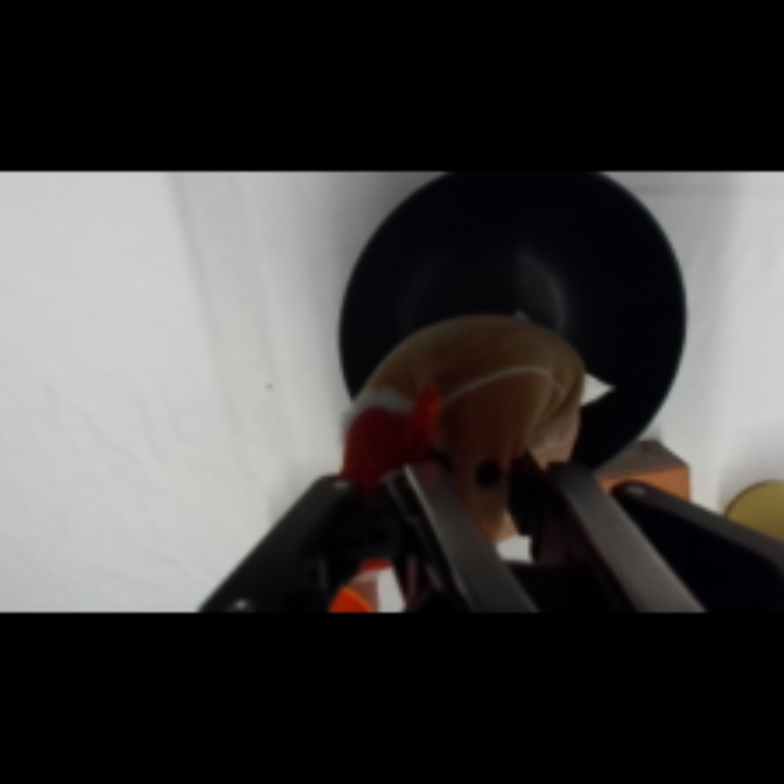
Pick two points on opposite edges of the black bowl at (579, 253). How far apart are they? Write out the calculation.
Real span: about 16.7 cm
Edge pixels: (364, 250), (682, 348)
Span in the image = sqrt((682 - 364)^2 + (348 - 250)^2) = 333 px
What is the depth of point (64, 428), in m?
0.310
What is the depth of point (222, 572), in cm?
34.0
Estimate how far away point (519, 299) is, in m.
0.267
